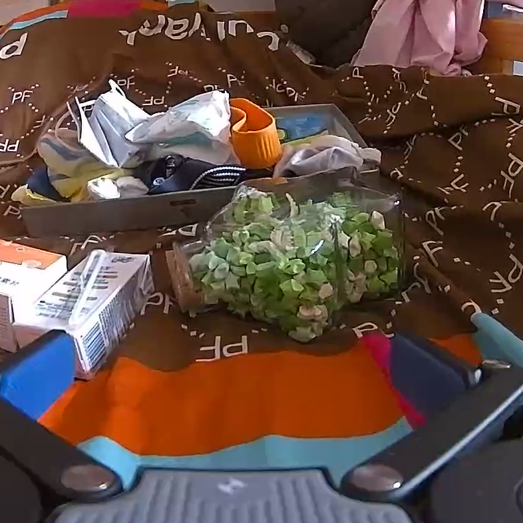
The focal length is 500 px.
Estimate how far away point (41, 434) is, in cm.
6.5
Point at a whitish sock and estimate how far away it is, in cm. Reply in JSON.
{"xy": [327, 156], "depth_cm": 42.7}
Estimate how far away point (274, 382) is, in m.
0.26
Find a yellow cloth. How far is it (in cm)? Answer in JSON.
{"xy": [67, 170], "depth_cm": 49.6}
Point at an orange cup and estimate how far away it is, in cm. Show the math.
Location: (257, 136)
Edges: (231, 134), (278, 134)
Apparent span = 278 - 231 = 47 px
True span ≈ 4.5 cm
Depth = focal length × true span / apparent span = 500 × 4.5 / 47 = 47.9 cm
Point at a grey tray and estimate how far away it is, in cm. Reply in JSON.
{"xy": [120, 213], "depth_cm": 46.2}
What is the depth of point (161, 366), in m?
0.30
